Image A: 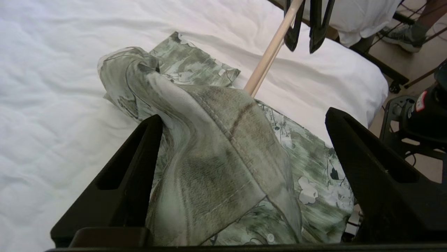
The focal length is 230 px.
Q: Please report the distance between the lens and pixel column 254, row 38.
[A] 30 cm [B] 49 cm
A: [B] 49 cm
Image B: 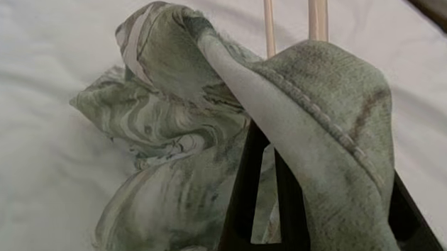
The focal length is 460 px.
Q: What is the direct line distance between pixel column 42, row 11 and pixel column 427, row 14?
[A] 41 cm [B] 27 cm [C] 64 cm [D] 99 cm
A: [D] 99 cm
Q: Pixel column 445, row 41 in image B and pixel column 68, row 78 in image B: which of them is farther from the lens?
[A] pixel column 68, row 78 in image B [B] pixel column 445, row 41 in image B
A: [B] pixel column 445, row 41 in image B
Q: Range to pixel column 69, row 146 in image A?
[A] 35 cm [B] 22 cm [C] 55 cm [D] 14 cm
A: [A] 35 cm
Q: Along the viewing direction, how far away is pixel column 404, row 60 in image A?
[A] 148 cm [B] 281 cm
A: [A] 148 cm
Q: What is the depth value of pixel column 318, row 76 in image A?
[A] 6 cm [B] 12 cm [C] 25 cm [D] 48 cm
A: [D] 48 cm
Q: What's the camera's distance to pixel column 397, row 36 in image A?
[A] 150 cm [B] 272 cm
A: [A] 150 cm
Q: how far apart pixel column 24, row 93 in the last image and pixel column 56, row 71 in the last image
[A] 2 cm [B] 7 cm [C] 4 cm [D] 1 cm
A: [C] 4 cm
